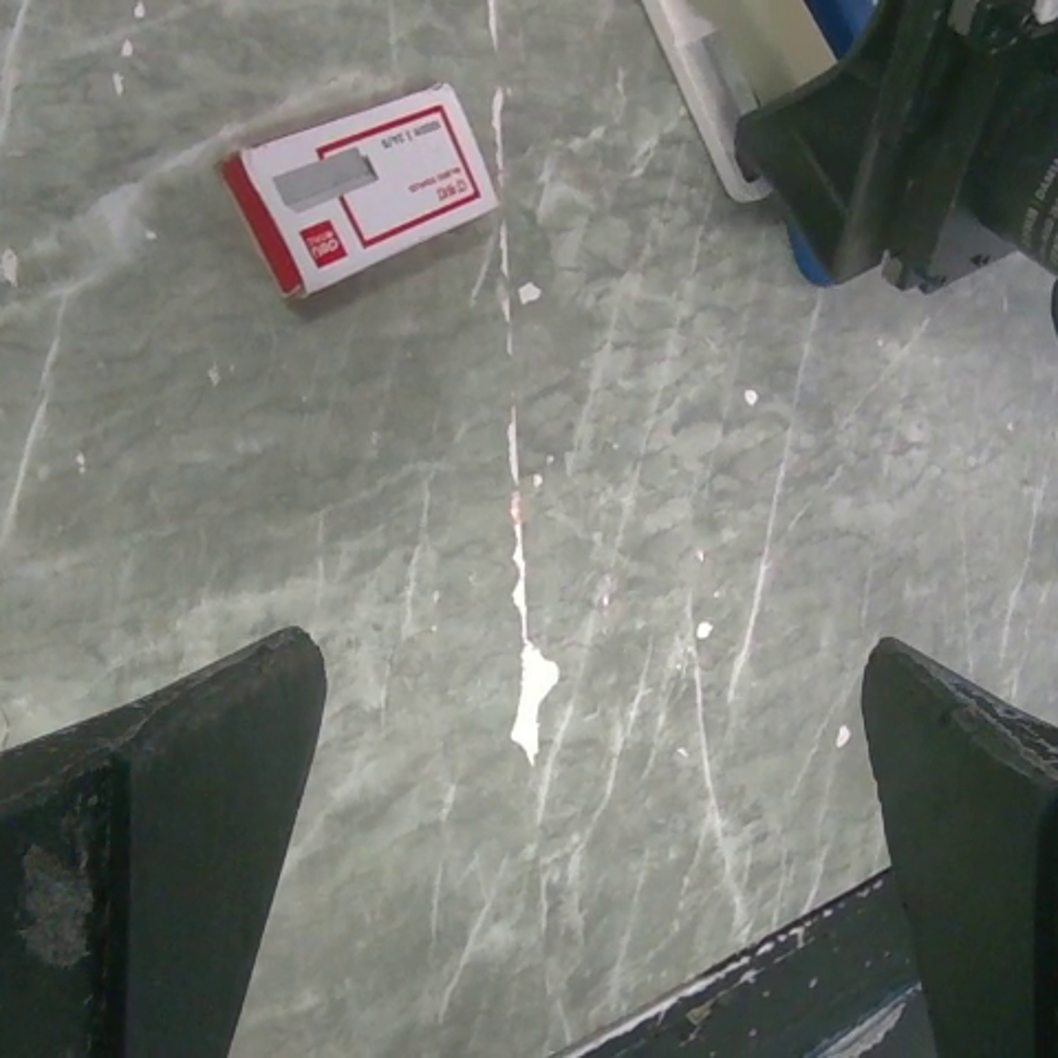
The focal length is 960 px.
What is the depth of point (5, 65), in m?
0.210
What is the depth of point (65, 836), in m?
0.080
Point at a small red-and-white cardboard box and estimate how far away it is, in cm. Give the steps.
Position in the image: (371, 181)
Edges: (334, 123), (393, 253)
Apparent size = sqrt((393 - 334)^2 + (253 - 123)^2) = 143 px
Actual size: about 3.5 cm
Depth = focal length * actual size / apparent size = 960 * 3.5 / 143 = 23.5 cm
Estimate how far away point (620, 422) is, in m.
0.335
